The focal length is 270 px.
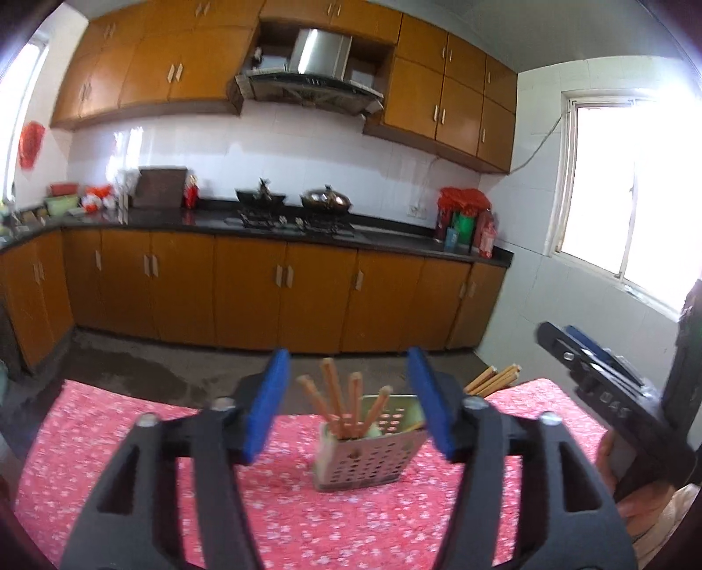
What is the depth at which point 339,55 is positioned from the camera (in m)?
1.218

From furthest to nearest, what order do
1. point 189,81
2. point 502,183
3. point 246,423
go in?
point 502,183 → point 189,81 → point 246,423

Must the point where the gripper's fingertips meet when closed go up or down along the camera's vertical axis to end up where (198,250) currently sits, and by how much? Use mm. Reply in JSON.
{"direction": "up", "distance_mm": 219}

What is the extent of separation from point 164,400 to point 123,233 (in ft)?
2.948

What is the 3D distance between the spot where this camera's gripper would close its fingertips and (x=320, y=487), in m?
0.299

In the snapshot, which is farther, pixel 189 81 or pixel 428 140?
pixel 428 140

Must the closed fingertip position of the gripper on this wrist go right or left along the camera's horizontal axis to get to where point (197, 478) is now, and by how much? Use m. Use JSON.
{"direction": "left", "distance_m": 0.040}

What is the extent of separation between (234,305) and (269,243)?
39.5 cm

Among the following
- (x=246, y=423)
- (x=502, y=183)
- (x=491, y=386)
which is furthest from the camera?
(x=502, y=183)

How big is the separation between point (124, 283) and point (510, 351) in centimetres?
254.9

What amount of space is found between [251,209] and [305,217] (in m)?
0.332

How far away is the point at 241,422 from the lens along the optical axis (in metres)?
0.075

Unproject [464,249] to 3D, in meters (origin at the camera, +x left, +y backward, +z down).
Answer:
(-0.852, -1.866, -0.272)

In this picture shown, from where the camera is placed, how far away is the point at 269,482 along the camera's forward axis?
28.9 cm

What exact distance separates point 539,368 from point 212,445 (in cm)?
191.7

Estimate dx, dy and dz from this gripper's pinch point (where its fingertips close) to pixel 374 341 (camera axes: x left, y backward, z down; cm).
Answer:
(-15.5, -155.8, 31.5)

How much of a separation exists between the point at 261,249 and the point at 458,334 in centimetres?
147.0

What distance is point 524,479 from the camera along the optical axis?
0.062 metres

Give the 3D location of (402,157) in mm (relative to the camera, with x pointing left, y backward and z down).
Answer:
(-400, -1867, -985)

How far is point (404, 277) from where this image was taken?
1569mm

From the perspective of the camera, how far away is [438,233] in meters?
2.026

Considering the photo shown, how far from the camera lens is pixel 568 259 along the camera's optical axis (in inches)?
50.97

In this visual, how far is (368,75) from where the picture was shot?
1563mm

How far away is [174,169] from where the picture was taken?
56.65 inches

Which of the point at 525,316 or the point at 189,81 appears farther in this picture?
the point at 525,316

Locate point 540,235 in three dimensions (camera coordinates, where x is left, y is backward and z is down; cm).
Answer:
(-129.8, -147.9, -34.8)

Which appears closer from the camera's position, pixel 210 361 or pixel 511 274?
pixel 210 361
